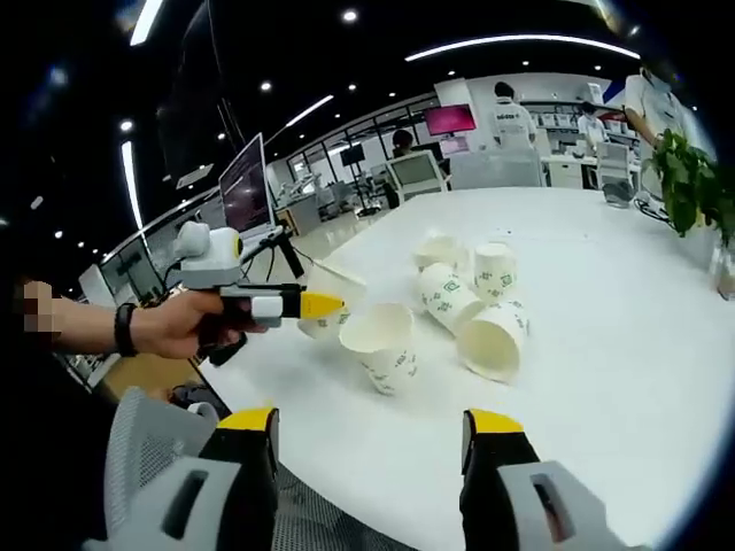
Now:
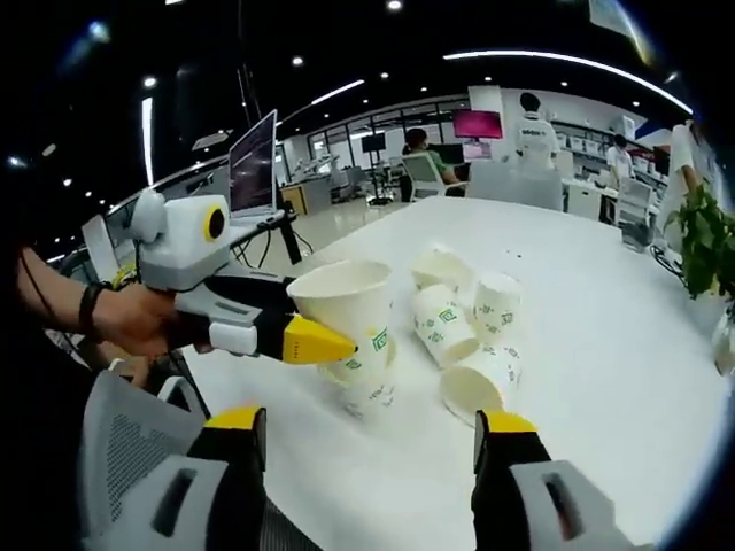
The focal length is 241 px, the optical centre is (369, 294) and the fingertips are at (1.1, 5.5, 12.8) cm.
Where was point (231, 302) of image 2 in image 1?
[260, 289]
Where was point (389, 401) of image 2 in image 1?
[413, 369]
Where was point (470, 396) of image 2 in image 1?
[487, 349]
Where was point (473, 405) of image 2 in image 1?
[491, 359]
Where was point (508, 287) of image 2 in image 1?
[503, 251]
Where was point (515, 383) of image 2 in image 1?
[525, 330]
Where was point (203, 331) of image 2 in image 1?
[243, 311]
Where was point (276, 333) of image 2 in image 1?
[295, 302]
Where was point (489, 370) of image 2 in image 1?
[499, 319]
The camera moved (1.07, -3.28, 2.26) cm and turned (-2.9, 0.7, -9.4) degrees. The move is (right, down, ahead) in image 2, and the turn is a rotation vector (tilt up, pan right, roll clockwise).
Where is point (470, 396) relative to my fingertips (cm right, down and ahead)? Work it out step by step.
In image 1: (487, 349)
Lens distortion: too large to triangulate
Depth by eye ≈ 19.4 cm
Right of the camera ≈ 9.3 cm
Down from the camera ≈ 9.4 cm
Offset = (right, down, depth) − fingertips = (9.3, 9.4, 19.4) − (1.1, 5.5, 12.8) = (8.2, 3.9, 6.6) cm
Between the fingers? no
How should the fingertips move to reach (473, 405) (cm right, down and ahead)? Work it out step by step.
In image 1: (491, 359)
Lens distortion: too large to triangulate
Depth by eye ≈ 19.5 cm
Right of the camera ≈ 9.8 cm
Down from the camera ≈ 10.5 cm
Offset = (right, down, depth) − fingertips = (9.8, 10.5, 19.5) − (1.1, 5.5, 12.8) = (8.7, 5.0, 6.7) cm
Between the fingers? no
